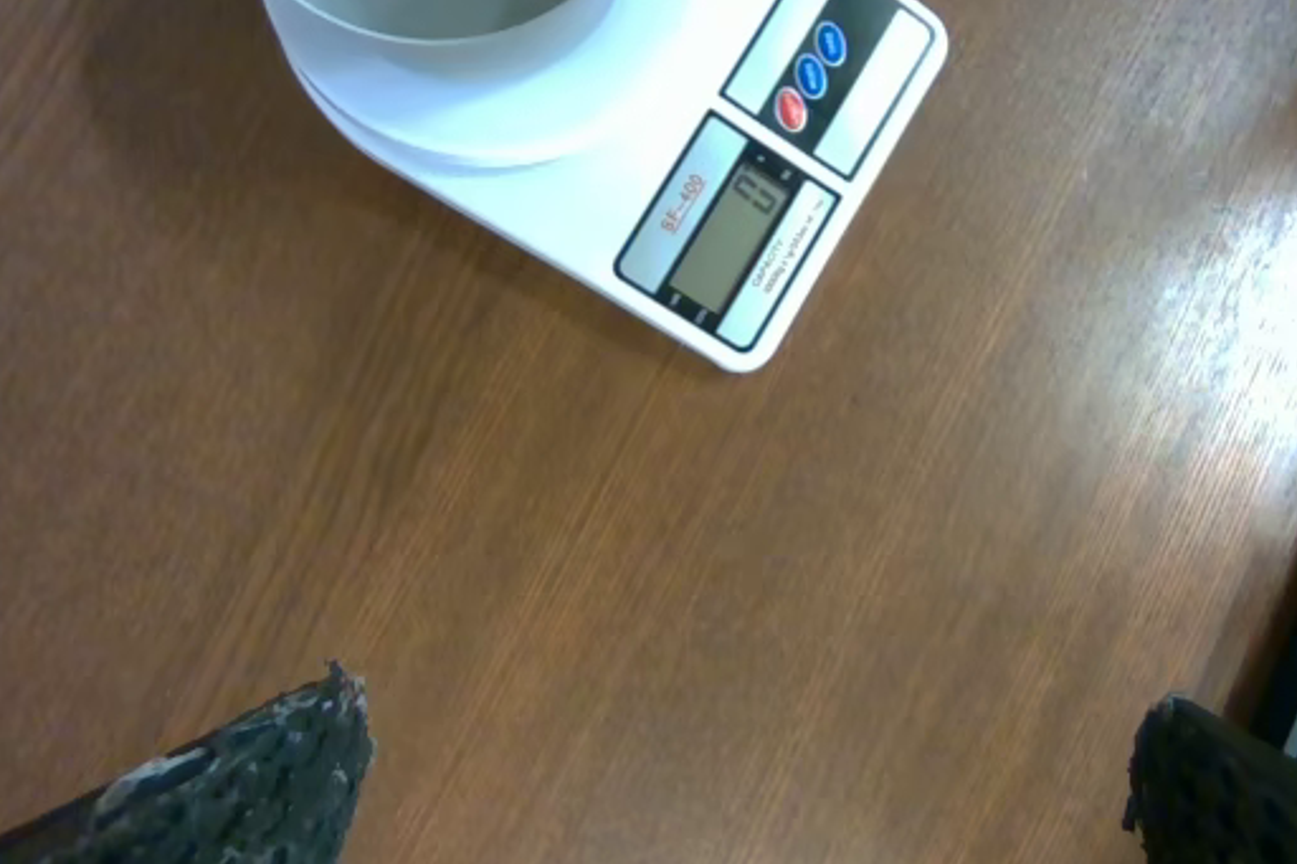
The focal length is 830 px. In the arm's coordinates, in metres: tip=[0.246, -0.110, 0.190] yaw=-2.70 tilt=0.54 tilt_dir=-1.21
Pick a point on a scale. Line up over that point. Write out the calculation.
Scale: at (652, 127)
Spot straight below the gripper: (730, 585)
Gap right in the image ≈ -0.030 m
Gap up in the image ≈ 0.157 m
Image right, in the arm's axes = (cos(yaw), sin(yaw)) = (cos(-2.70), sin(-2.70)) = (-0.904, -0.427)
Image up, in the arm's axes = (-sin(yaw), cos(yaw)) = (0.427, -0.904)
Move = gap right · image right + gap up · image up = -0.030 · (-0.904, -0.427) + 0.157 · (0.427, -0.904) = (0.094, -0.129) m
Goal = tip + move = (0.246, -0.110) + (0.094, -0.129) = (0.340, -0.239) m
Distance to move = √(0.094² + (-0.129)²) = 0.160 m
Lined up to begin with (within 0.02 m)? 0.160 ≥ 0.02, so no
